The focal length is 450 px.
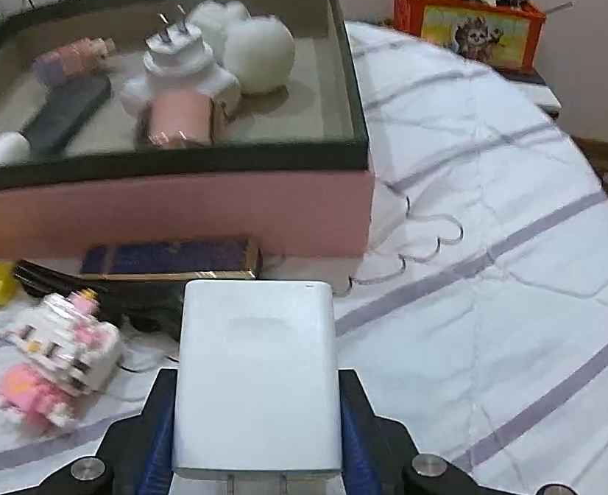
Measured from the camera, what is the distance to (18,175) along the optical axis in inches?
6.34

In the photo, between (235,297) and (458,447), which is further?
(458,447)

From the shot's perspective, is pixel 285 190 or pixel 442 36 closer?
pixel 285 190

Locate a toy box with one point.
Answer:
(469,23)

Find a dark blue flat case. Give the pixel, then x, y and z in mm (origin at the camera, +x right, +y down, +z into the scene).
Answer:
(171, 257), at (-55, 4, 182)

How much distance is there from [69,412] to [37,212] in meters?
0.09

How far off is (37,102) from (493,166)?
321mm

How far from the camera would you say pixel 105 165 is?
0.525ft

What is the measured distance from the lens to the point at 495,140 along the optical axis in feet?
0.81

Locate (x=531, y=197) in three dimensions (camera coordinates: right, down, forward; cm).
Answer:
(12.1, -2.7, 21.8)

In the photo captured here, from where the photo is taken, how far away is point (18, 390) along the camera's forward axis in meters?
0.14

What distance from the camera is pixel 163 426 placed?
8.8cm

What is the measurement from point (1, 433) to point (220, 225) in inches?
4.99

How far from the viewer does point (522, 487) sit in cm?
12.9

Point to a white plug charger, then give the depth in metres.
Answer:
[256,377], 0.103 metres

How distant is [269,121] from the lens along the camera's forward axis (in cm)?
25.8

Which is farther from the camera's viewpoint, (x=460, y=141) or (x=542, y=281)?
(x=460, y=141)

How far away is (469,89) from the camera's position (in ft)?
0.93

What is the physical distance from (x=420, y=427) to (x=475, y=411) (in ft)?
0.07

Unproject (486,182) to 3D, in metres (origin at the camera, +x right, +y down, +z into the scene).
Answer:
(0.096, -0.035, 0.224)
